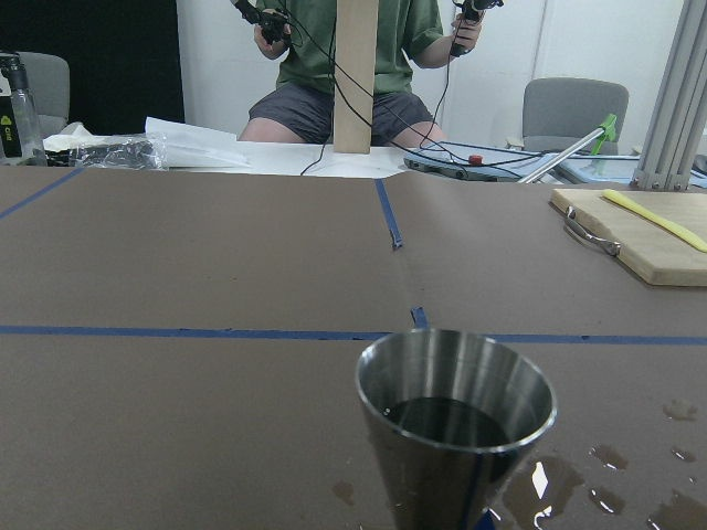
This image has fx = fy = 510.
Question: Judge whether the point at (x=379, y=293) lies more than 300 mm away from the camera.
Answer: yes

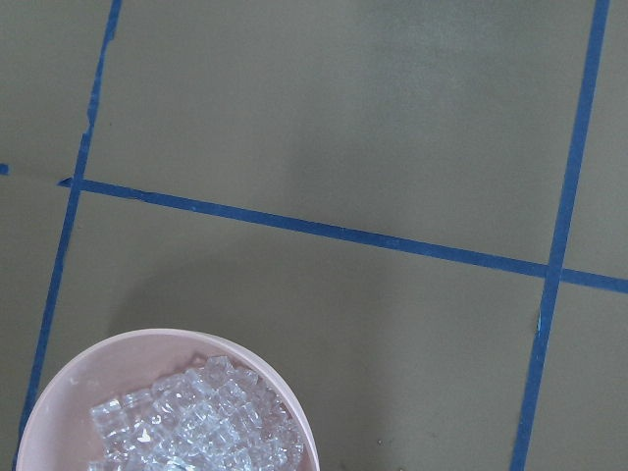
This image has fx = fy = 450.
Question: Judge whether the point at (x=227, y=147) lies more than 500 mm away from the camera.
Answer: no

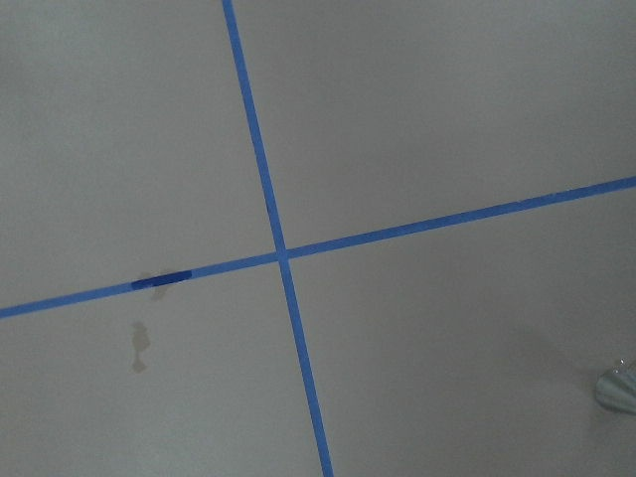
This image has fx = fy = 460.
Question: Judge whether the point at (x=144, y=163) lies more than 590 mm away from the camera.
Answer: no

